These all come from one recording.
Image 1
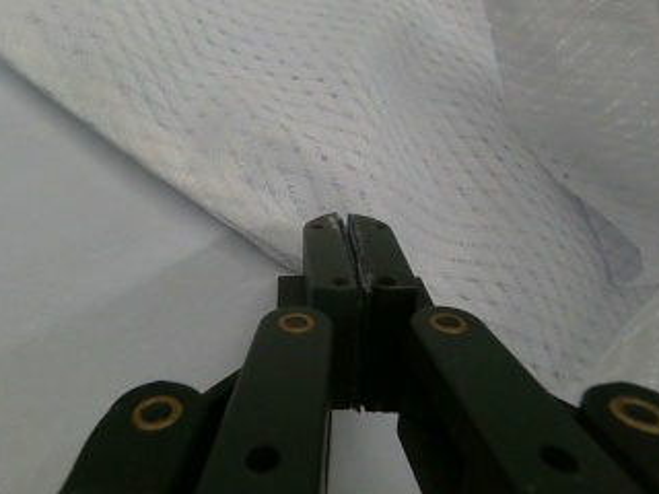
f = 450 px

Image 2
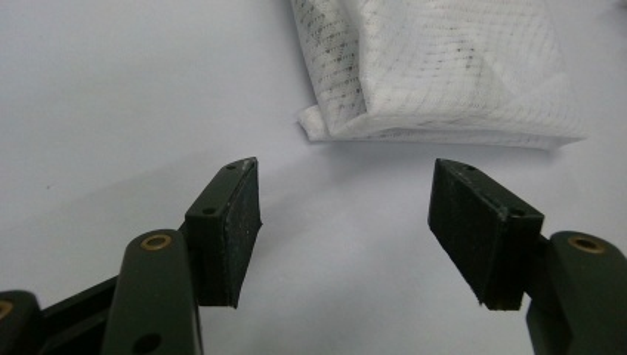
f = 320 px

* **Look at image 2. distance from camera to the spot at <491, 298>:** 0.075 meters
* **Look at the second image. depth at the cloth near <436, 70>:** 0.139 meters
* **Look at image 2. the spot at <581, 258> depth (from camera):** 0.063 meters
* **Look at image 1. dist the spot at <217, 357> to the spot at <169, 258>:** 0.035 meters
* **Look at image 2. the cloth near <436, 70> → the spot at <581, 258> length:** 0.099 meters
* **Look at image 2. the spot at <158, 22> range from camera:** 0.156 meters
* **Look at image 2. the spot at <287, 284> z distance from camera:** 0.127 meters
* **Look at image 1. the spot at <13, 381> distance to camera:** 0.104 meters
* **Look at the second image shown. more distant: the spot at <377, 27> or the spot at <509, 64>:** The spot at <509, 64>
